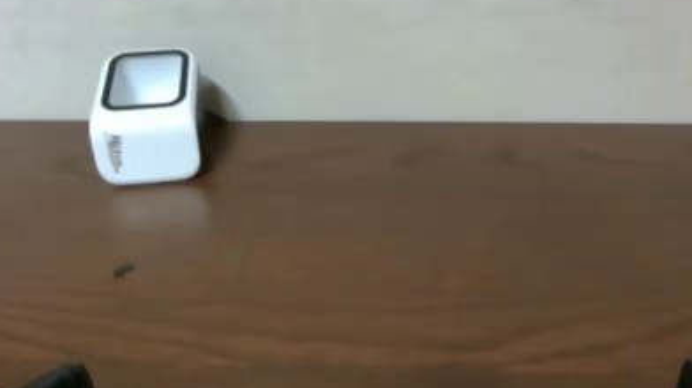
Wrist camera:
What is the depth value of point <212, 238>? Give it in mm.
About 436 millimetres.
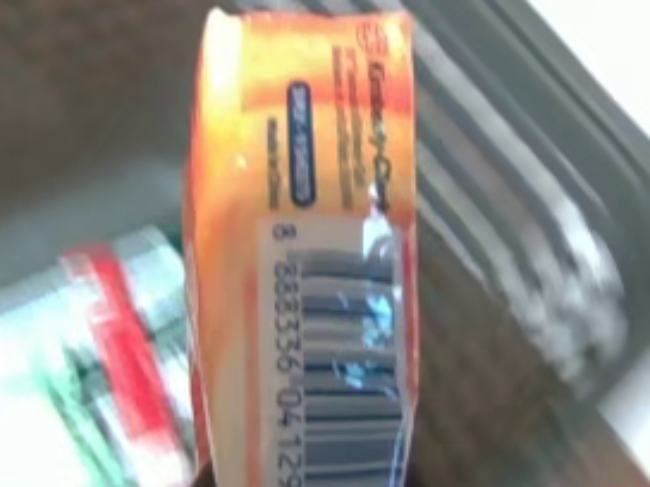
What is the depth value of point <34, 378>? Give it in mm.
About 405 millimetres.
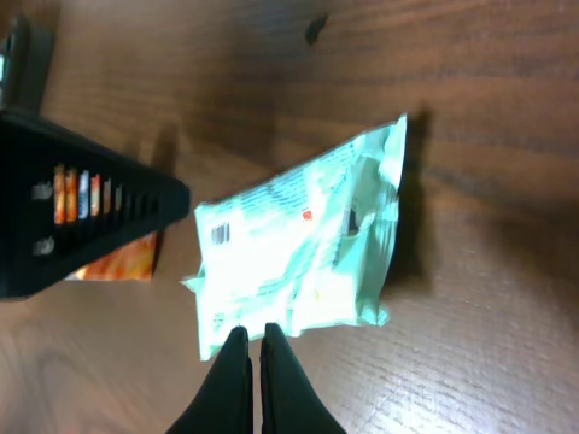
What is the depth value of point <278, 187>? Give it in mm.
About 183 millimetres.
